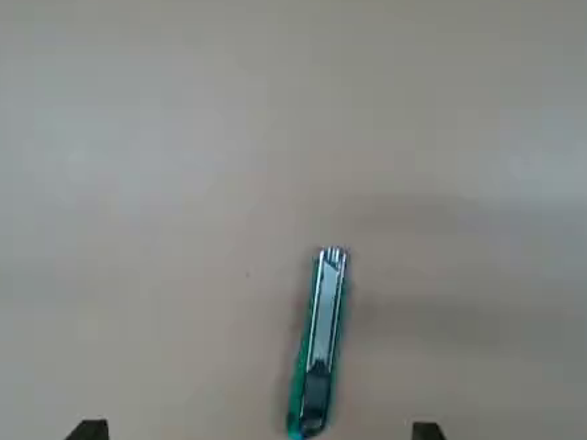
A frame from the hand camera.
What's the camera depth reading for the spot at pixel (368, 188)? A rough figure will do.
The spot at pixel (368, 188) sits about 424 mm away.
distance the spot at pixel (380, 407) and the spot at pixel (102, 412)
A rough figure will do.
My estimate is 241 mm.
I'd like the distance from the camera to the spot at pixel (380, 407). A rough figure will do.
Maybe 431 mm.
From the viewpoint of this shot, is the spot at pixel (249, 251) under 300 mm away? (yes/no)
no
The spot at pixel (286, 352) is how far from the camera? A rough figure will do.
The spot at pixel (286, 352) sits about 430 mm away.
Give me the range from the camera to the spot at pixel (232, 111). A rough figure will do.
Roughly 420 mm.
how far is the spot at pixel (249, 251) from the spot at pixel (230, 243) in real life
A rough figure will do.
The distance is about 17 mm.
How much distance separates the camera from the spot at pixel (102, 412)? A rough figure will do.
Approximately 431 mm.
